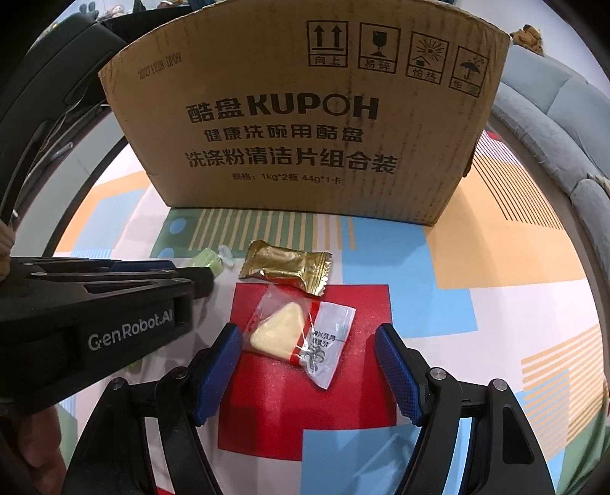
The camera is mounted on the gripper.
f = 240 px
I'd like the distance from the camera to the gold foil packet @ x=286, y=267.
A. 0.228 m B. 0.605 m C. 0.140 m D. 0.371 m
C. 0.140 m
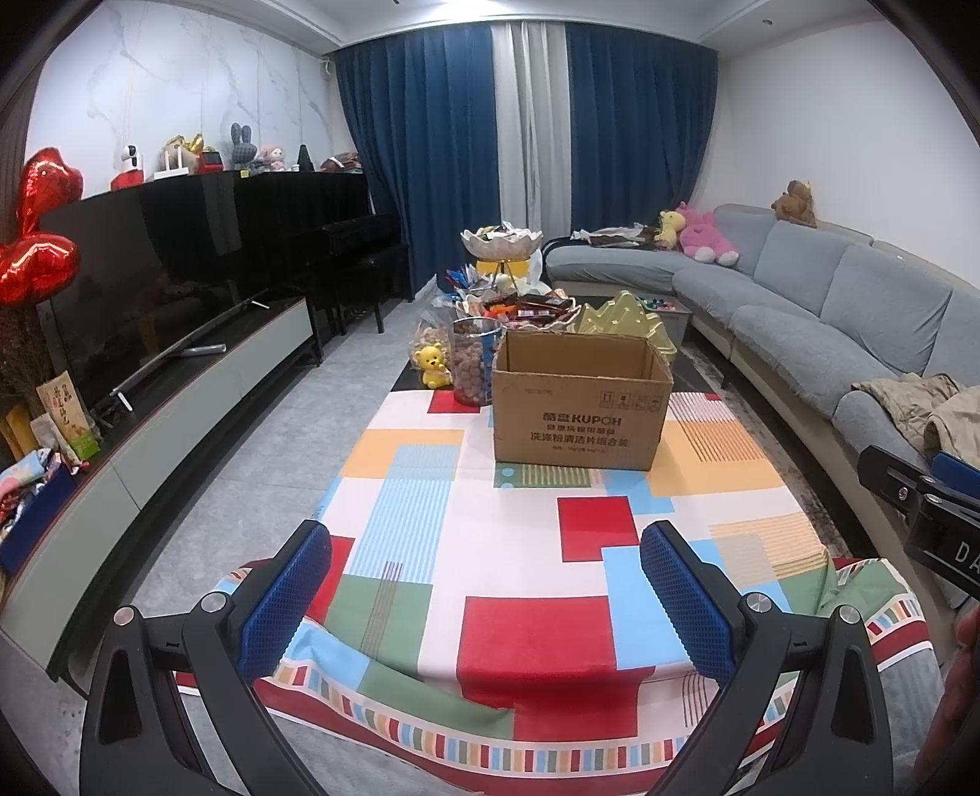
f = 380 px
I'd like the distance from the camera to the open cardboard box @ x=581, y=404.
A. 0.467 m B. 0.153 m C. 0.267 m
A. 0.467 m
